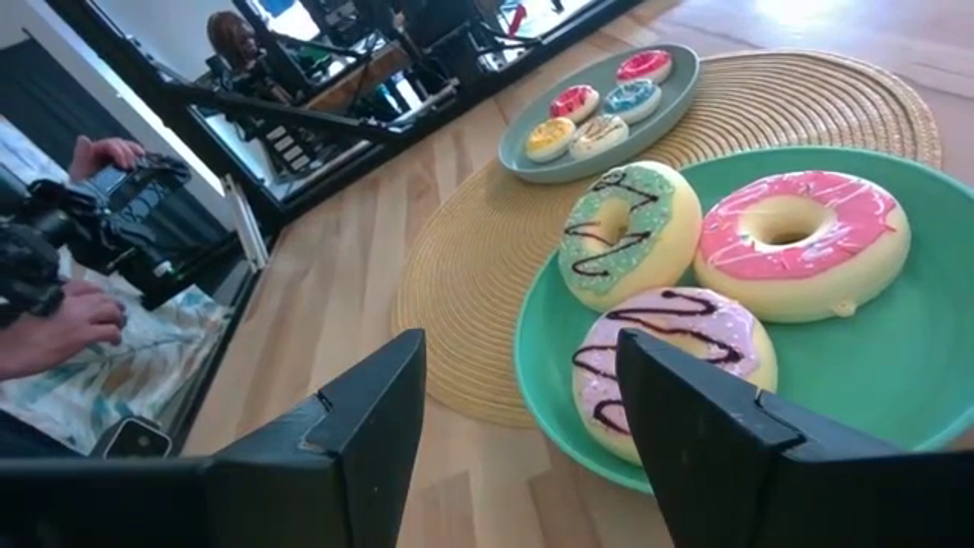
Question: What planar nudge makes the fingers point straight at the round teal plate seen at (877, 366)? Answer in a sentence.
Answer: For the TCP to aim directly at the round teal plate seen at (877, 366), the required in-plane correction is 13.5 centimeters to the right and 4.0 centimeters down.

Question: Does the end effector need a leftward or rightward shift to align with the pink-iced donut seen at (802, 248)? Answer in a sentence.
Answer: With the gripper as reference, the pink-iced donut seen at (802, 248) sits to the right.

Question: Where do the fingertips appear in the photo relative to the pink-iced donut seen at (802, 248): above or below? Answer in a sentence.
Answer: The fingertips appear below the pink-iced donut seen at (802, 248) in the photo.

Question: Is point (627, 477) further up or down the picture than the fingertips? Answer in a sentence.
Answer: Point (627, 477) is further down in the picture.

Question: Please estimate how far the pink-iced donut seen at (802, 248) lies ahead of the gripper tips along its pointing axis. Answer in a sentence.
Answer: Along the gripper's pointing direction, the pink-iced donut seen at (802, 248) lies ahead of the fingertips by 9.4 centimeters.

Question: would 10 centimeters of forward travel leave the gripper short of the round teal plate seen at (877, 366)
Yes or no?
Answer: no

